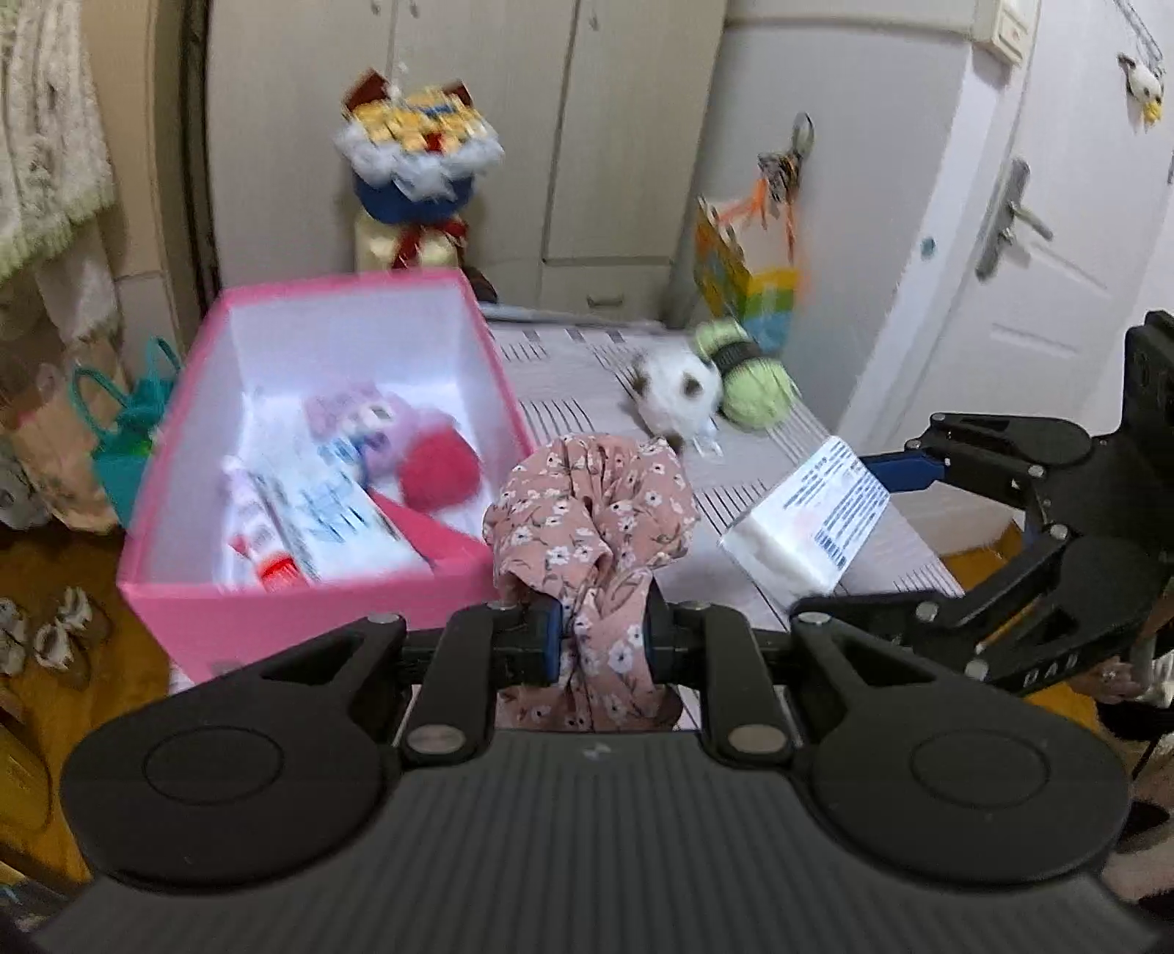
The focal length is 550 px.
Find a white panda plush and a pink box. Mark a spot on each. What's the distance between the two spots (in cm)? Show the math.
White panda plush: at (679, 385), depth ≈ 44.6 cm
Pink box: at (409, 332), depth ≈ 43.2 cm
Difference across the image ≈ 22.8 cm
Depth difference = 44.6 − 43.2 = 1.4 cm
Total distance = √(difference across the image² + depth difference²) = √(22.8² + 1.4²) = 22.8 cm
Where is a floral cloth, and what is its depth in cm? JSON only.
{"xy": [601, 544], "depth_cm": 13.3}
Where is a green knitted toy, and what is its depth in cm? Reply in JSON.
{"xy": [760, 392], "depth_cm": 49.5}
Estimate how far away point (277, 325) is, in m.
0.383
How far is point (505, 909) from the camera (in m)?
0.035
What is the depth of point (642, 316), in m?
1.400
